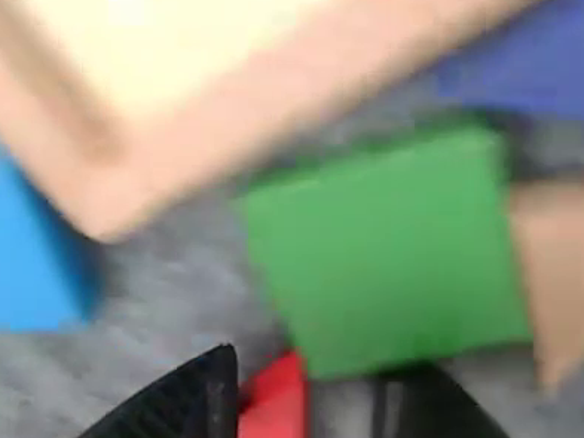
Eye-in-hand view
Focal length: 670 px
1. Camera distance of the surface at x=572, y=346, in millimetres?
about 95 millimetres
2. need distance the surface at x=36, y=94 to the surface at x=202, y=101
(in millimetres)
about 21 millimetres
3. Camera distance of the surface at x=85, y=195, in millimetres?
about 92 millimetres
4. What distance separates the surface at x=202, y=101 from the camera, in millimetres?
about 82 millimetres
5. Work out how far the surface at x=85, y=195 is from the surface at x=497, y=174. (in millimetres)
about 54 millimetres
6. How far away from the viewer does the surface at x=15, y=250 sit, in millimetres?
about 101 millimetres
